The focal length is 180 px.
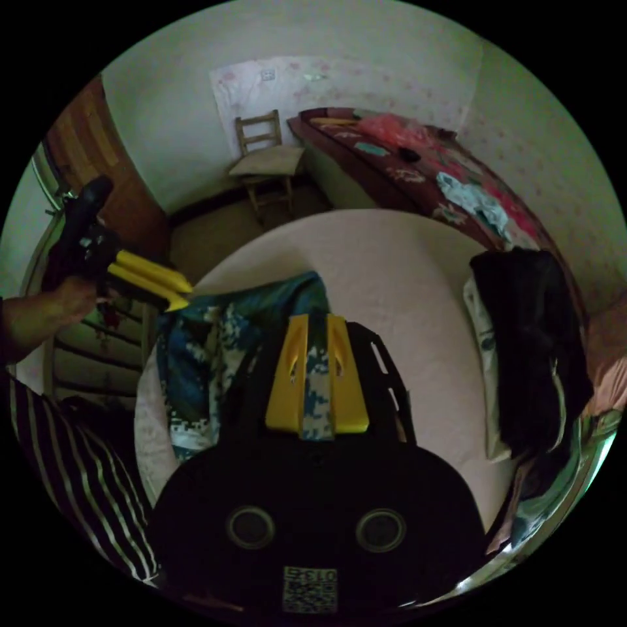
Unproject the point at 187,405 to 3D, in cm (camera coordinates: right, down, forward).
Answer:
(-20.4, 14.0, 23.0)

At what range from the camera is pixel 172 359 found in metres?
0.250

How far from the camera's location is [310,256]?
0.352m

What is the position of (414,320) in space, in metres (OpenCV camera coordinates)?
(0.182, 0.005, 0.306)

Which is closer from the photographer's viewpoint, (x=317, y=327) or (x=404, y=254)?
(x=317, y=327)

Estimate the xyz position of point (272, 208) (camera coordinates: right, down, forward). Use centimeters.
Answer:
(-40.6, -104.9, 154.1)

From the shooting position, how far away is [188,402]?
232mm

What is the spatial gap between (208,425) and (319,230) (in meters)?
0.428

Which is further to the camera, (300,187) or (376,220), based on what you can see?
(300,187)

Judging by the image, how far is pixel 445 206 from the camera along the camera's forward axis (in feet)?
1.797

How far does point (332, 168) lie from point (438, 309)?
1.258 m

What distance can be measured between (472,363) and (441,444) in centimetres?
16.7

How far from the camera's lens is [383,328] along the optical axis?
0.300 meters

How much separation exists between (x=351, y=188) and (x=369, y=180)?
9.10 inches

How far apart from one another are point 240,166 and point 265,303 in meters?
1.442

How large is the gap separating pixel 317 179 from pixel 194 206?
1319 mm

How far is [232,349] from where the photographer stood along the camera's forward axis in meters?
0.258

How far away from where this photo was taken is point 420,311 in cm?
31.2

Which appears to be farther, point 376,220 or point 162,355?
point 376,220

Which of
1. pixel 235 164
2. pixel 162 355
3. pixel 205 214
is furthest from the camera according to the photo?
pixel 205 214

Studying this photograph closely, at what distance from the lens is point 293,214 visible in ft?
4.803

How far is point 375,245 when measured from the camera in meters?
0.365

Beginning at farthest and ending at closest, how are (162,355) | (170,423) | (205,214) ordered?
(205,214) > (162,355) > (170,423)
